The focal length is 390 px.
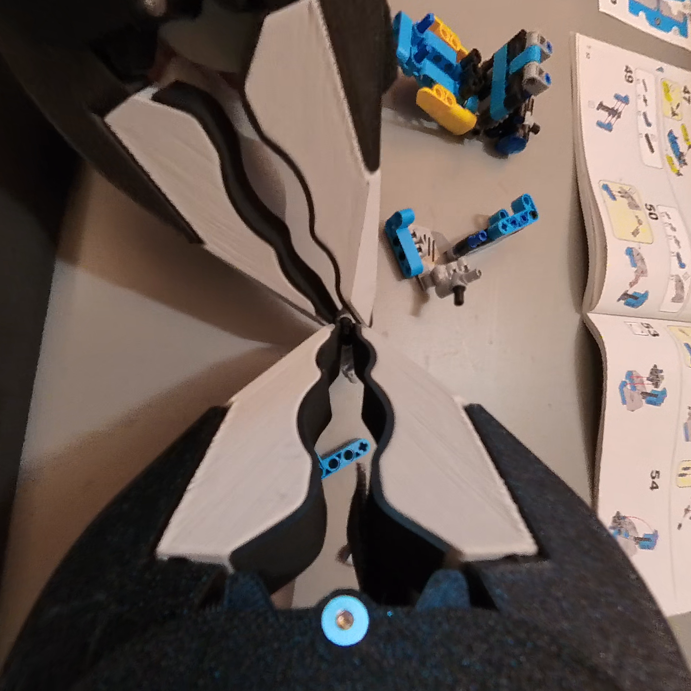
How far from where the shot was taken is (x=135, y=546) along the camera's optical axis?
63 mm

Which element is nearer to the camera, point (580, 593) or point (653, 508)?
point (580, 593)

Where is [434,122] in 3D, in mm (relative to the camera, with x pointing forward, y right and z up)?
(229, 50, 123)

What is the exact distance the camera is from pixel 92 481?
0.155 m

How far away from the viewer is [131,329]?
0.168m

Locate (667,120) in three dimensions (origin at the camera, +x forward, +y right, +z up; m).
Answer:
(0.280, 0.222, 0.153)

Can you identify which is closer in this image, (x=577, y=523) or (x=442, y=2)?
(x=577, y=523)

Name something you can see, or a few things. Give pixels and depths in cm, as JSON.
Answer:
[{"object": "grey table", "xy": [464, 358], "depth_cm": 21.3}, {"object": "blue-and-grey subassembly", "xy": [453, 247], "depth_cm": 20.7}, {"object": "blue holed beam", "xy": [342, 456], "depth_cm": 17.8}, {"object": "open instruction booklet", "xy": [671, 358], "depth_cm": 23.6}]

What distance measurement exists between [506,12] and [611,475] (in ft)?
0.945

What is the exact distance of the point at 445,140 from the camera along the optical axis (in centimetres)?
22.9

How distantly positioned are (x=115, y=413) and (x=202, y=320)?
0.052 metres

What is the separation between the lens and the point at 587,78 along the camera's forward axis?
26.4cm

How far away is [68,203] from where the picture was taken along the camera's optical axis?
0.556ft

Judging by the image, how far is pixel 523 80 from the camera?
0.651 ft

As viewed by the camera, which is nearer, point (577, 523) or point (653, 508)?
point (577, 523)

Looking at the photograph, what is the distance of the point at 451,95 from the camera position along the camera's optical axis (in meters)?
0.210

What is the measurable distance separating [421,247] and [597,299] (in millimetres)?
114
